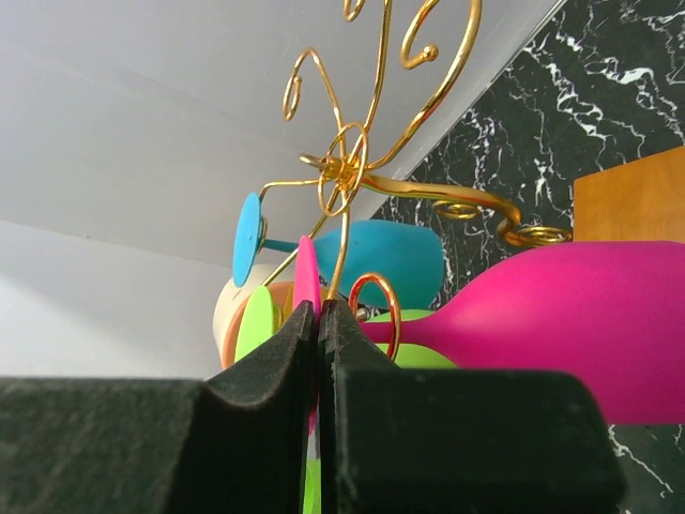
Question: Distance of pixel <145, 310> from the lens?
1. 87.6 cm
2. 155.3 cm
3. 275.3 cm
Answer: 1

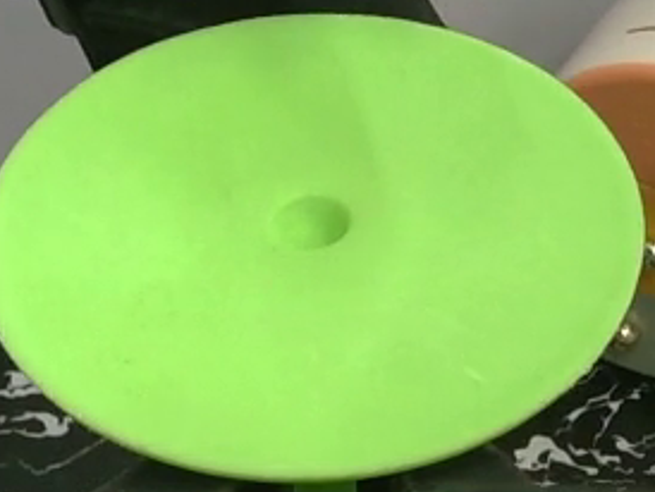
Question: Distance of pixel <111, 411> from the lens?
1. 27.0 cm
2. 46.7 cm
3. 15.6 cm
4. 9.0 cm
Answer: 4

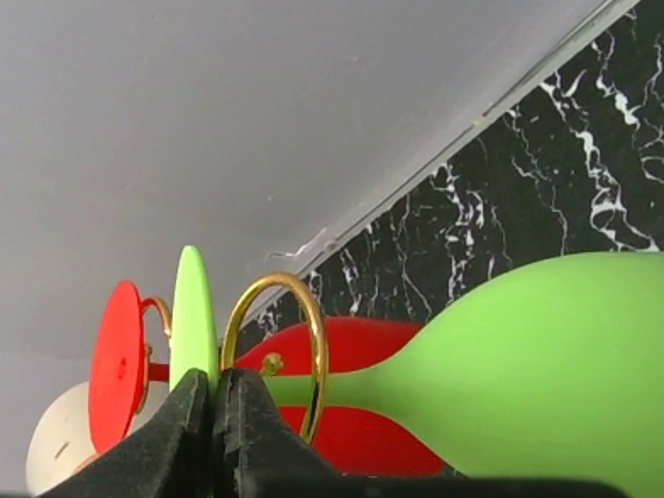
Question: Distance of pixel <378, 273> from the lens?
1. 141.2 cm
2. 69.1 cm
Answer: 2

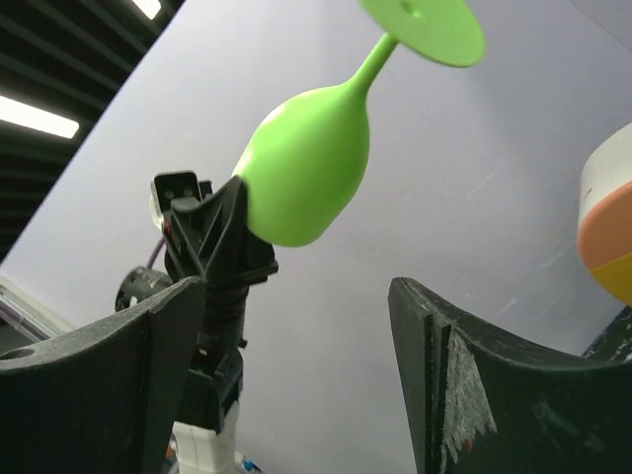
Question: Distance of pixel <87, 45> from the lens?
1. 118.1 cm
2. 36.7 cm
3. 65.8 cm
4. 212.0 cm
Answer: 4

